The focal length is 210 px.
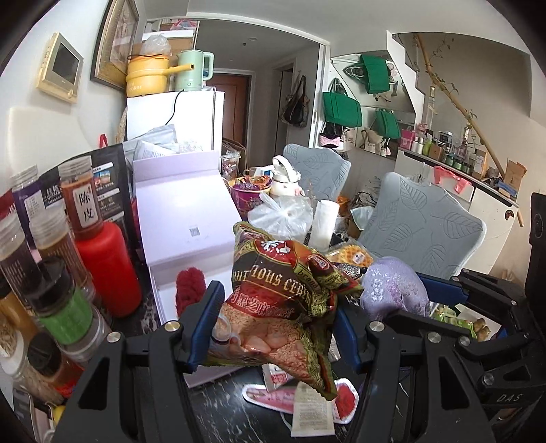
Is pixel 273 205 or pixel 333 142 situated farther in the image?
pixel 333 142

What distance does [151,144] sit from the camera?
1.657ft

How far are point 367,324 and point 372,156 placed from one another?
247.4cm

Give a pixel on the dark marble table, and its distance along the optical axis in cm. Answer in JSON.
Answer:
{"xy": [222, 406], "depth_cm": 19.6}

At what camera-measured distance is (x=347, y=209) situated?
2.107 m

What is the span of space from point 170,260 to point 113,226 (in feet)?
0.423

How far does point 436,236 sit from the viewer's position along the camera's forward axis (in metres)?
0.521

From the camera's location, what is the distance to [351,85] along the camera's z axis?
69.80 inches

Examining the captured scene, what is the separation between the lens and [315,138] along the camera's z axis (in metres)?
1.930

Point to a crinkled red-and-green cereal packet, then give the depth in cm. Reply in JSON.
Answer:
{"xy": [276, 300], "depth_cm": 8.0}

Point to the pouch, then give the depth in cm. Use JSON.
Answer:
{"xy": [392, 290], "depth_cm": 9.6}

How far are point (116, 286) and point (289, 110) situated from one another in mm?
2385

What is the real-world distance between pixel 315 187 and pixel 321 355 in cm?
81.8

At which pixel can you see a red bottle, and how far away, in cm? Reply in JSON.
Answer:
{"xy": [109, 266], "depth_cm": 24.4}

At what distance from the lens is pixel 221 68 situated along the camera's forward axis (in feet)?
9.237

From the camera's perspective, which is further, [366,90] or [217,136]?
[366,90]

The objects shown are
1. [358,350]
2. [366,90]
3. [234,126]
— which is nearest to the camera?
[358,350]

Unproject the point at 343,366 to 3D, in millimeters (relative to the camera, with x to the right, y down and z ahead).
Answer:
(110, 210, 260)

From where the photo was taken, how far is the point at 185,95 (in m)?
0.808

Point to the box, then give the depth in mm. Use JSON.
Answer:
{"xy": [184, 218], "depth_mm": 416}

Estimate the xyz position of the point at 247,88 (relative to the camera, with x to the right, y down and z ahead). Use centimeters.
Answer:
(-45.3, -266.1, 324.6)

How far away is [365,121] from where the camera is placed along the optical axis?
2.069 metres
